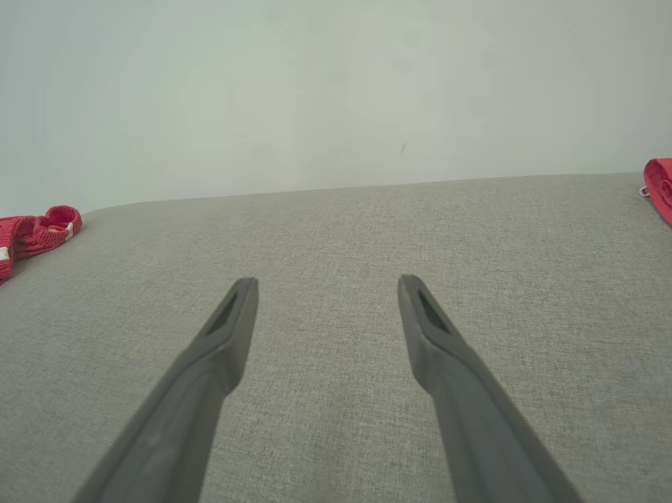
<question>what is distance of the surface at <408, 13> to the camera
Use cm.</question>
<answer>~47.1 centimeters.</answer>
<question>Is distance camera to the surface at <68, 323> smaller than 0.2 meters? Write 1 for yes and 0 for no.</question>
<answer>0</answer>
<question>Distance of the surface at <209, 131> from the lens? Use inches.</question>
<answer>~25.4 inches.</answer>
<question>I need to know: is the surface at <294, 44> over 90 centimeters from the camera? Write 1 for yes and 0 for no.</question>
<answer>0</answer>
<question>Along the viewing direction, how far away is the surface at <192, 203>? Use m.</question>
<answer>~0.499 meters.</answer>
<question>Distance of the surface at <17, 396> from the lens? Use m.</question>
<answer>~0.234 meters.</answer>
